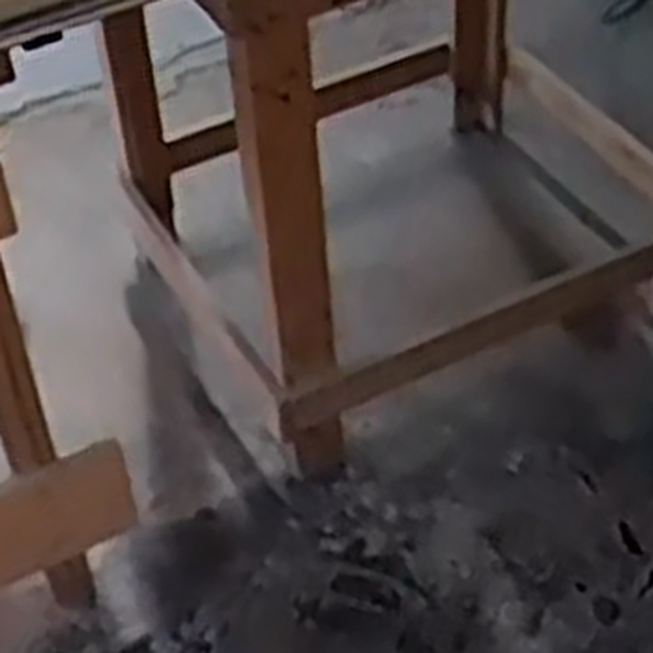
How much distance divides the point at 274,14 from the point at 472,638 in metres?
0.743

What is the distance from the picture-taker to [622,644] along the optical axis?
1587 mm

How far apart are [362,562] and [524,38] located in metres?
0.947

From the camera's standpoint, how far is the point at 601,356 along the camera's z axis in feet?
6.144

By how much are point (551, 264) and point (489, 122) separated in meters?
0.282

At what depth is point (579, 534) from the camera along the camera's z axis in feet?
5.564

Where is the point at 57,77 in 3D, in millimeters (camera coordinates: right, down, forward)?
(-448, -413, 2328)

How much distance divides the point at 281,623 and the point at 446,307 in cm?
58.4

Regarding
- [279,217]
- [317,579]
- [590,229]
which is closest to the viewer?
[279,217]

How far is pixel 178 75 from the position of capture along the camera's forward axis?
2388 millimetres

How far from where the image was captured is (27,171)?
214.9 centimetres

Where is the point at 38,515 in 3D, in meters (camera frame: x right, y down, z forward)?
(-0.305, 0.199, 1.520)

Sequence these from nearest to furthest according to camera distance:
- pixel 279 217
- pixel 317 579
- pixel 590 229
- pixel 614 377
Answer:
pixel 279 217, pixel 317 579, pixel 614 377, pixel 590 229

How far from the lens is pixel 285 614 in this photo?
5.410 feet

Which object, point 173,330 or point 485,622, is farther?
point 173,330

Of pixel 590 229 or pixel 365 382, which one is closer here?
pixel 365 382

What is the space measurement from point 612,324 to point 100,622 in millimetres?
758

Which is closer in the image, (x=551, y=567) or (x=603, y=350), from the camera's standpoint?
(x=551, y=567)

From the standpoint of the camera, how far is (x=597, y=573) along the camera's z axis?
165.3cm

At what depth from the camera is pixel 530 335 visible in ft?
6.086

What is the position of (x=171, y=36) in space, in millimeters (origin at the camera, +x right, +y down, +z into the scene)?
(-264, -492, 2376)

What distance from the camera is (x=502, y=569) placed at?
167.1 centimetres

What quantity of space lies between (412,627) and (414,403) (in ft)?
0.924
